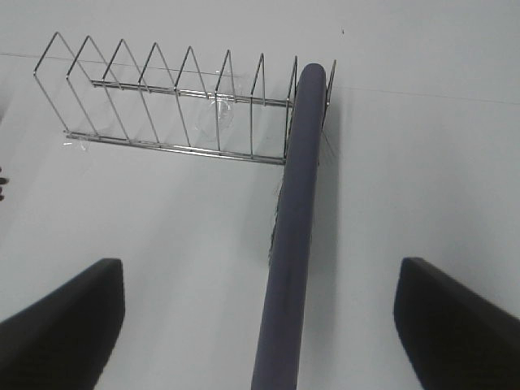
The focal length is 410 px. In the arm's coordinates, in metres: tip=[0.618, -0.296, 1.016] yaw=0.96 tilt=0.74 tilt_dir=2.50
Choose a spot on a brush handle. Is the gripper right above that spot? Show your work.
Brush handle: at (292, 227)
Going straight down, the gripper lands at: (245, 325)
Offset right in the image ≈ 0.037 m
Offset up in the image ≈ 0.071 m
Image right, in the arm's axes = (cos(yaw), sin(yaw)) = (cos(0.96), sin(0.96)) = (0.574, 0.819)
Image up, in the arm's axes = (-sin(yaw), cos(yaw)) = (-0.819, 0.574)
Move = offset right · image right + offset up · image up = 0.037 · (0.574, 0.819) + 0.071 · (-0.819, 0.574) = (-0.037, 0.071) m
New position = tip + move = (0.618, -0.296) + (-0.037, 0.071) = (0.581, -0.225) m
Distance to move = √((-0.037)² + 0.071²) = 0.080 m
Lined up (within 0.02 m)? 0.080 ≥ 0.02, so no
